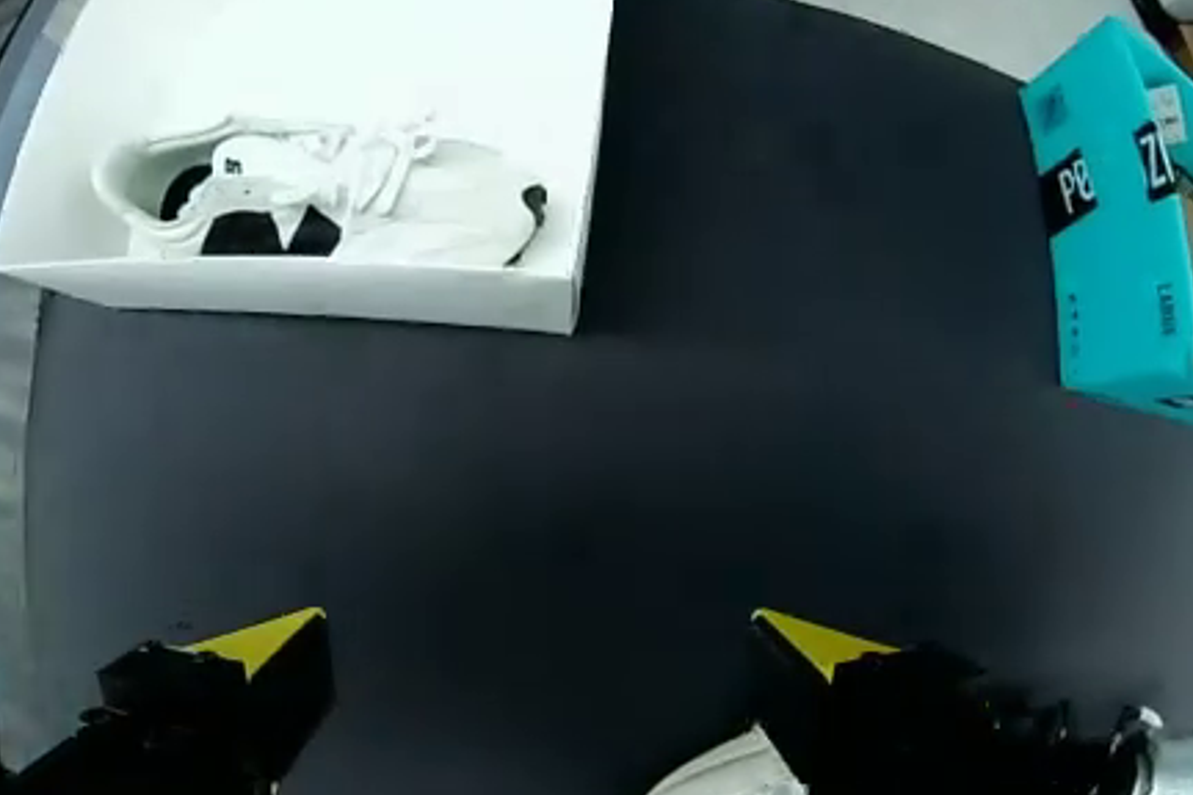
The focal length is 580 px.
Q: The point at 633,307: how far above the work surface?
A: Its height is 0 millimeters.
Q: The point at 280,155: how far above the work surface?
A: Its height is 84 millimeters.
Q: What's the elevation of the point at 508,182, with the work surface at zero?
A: It's 56 millimeters up.
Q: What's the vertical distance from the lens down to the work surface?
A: The camera is at 358 millimeters.
